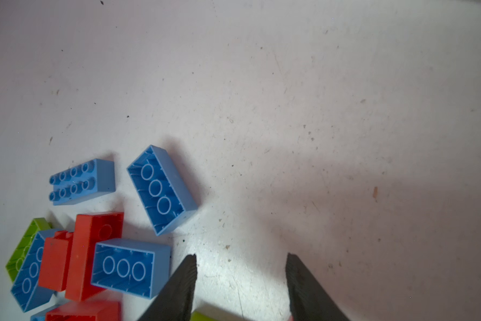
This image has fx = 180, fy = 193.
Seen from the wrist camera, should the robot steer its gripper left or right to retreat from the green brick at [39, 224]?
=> right
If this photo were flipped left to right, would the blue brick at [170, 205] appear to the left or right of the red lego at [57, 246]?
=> left
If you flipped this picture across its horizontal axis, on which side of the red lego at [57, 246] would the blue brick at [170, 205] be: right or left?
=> right
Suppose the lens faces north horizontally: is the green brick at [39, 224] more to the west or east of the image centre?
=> west
